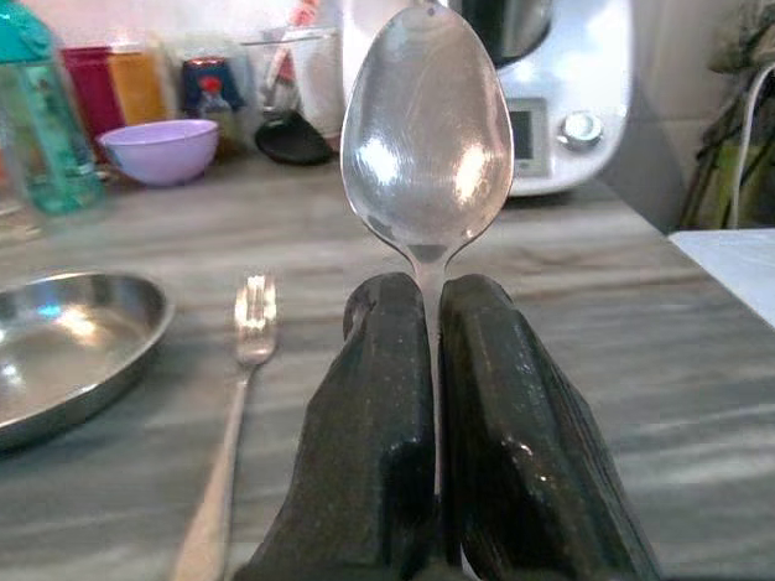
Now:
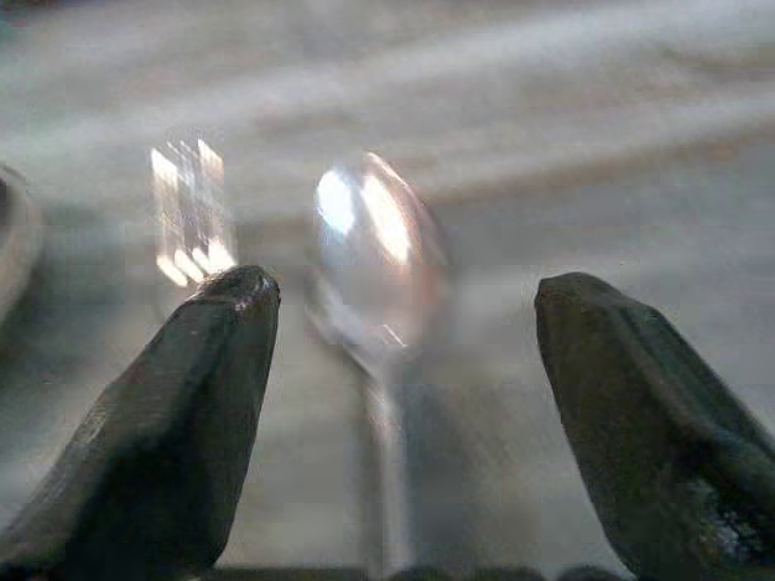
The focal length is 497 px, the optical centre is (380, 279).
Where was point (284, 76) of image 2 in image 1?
[303, 246]
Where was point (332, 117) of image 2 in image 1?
[333, 270]
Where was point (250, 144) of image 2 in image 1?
[283, 281]
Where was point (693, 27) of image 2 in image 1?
[543, 242]
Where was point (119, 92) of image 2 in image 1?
[191, 246]
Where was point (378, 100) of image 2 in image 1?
[361, 264]
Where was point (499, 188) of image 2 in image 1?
hidden
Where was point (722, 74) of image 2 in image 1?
[551, 266]
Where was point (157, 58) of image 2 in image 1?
[216, 228]
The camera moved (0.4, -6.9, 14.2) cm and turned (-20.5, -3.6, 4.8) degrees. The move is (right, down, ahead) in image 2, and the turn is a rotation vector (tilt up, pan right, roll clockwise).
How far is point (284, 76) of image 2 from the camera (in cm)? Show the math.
Same point in image 1: (303, 246)
Lens distortion: small
Corrected for the turn = (303, 246) rotated by (20.5, 3.6, -4.8) degrees = (319, 62)
Disparity in x = 319 - 284 = 35 px
Pixels from centre = 319 - 380 = -61 px
Depth = (focal length · move right - pixels from centre · move ahead) / disparity = (497 · 0.4 - (-61) · 14.2) / 35 = (198.8 - (-866.2)) / 35 = 1065 / 35 = 30.4 cm
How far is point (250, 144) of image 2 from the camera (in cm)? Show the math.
Same point in image 1: (283, 281)
Lens distortion: small
Corrected for the turn = (283, 281) rotated by (20.5, 3.6, -4.8) degrees = (303, 104)
Disparity in x = 303 - 250 = 53 px
Pixels from centre = 303 - 380 = -77 px
Depth = (focal length · move right - pixels from centre · move ahead) / disparity = (497 · 0.4 - (-77) · 14.2) / 53 = (198.8 - (-1093.4)) / 53 = 1292.2 / 53 = 24.4 cm
